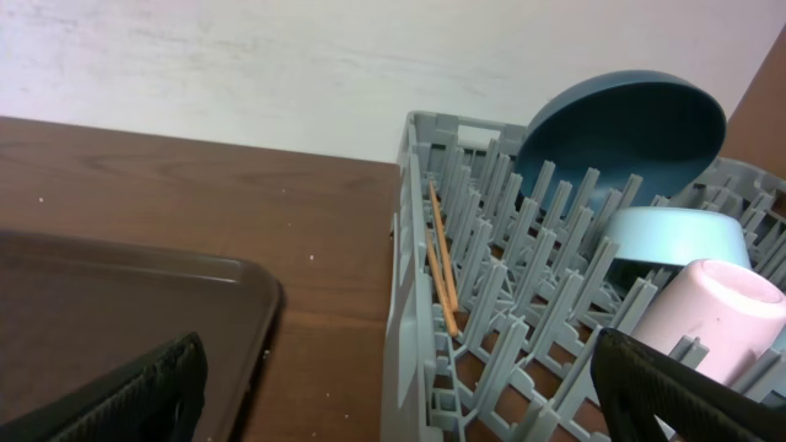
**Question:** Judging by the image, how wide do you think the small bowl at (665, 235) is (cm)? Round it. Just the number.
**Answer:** 5

